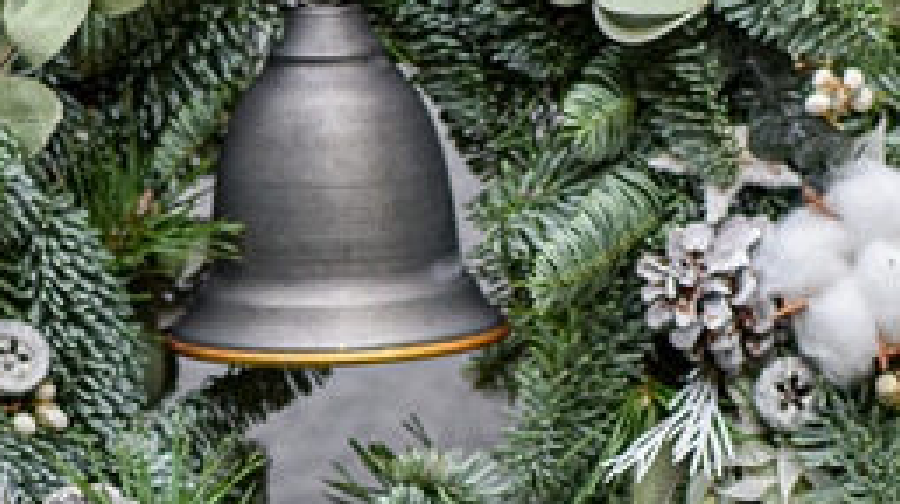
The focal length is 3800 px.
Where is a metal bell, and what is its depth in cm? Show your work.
Position in the image: (334, 215)
Opposite edges: (327, 5), (341, 362)
Apparent size = sqrt((341 - 327)^2 + (362 - 5)^2) = 357 px
True size ≈ 10.4 cm
Depth = focal length * true size / apparent size = 3800 * 10.4 / 357 = 110.7 cm
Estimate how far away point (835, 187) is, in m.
1.10
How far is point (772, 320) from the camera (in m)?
1.09
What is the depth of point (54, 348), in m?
1.11
